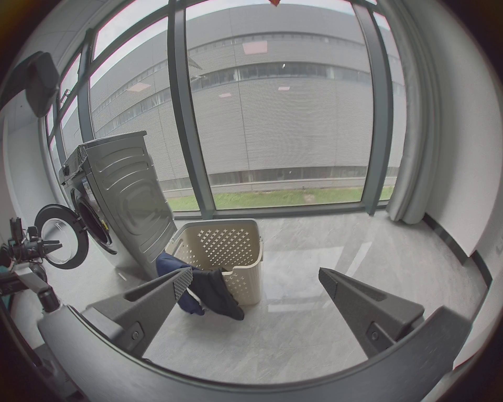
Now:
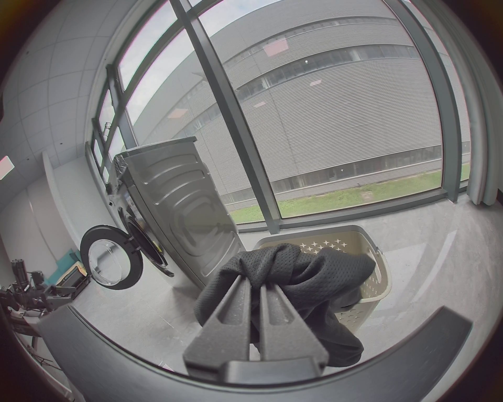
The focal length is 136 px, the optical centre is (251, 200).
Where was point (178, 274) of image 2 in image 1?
[121, 252]
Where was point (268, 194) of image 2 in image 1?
[204, 186]
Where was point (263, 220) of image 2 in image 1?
[198, 209]
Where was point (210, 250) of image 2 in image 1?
[148, 231]
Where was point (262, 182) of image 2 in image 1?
[199, 174]
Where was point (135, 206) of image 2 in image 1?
[90, 190]
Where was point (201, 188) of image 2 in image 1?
[144, 177]
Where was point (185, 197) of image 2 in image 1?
[130, 185]
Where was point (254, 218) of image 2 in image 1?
[192, 207]
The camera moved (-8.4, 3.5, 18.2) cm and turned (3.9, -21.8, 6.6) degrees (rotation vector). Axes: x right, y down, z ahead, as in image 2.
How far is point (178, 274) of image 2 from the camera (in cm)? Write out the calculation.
Same point in image 1: (121, 252)
Lens distortion: too large to triangulate
Depth by eye ≈ 52.1 cm
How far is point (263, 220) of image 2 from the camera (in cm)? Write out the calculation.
Same point in image 1: (198, 209)
Lens distortion: small
With the camera's turn undone = (198, 209) rotated by (-3.9, 21.8, -6.6) degrees = (254, 220)
Parallax in x = 254 − 263 = -9 px, too small to triangulate
Depth by eye ≈ 122.1 cm
